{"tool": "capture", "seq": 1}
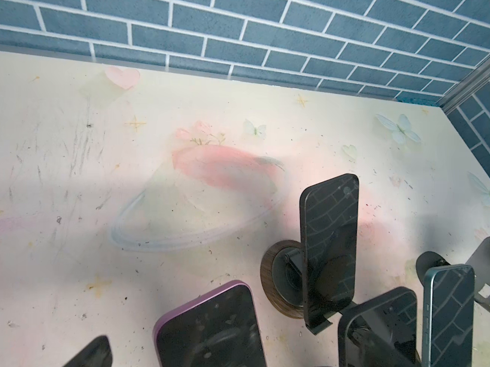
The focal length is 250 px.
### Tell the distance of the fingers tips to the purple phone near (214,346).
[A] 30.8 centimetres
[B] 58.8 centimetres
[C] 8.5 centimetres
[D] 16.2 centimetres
[C] 8.5 centimetres

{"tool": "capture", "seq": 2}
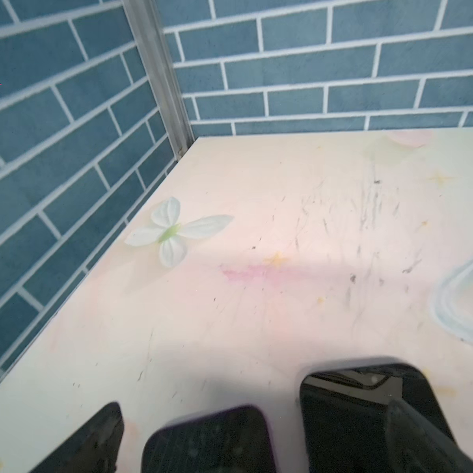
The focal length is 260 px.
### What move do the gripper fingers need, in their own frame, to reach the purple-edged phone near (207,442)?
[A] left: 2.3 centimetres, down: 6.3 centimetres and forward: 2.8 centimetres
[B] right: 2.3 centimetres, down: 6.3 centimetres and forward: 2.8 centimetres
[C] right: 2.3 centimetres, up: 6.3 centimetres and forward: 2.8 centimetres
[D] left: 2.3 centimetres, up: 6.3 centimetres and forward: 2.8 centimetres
[A] left: 2.3 centimetres, down: 6.3 centimetres and forward: 2.8 centimetres

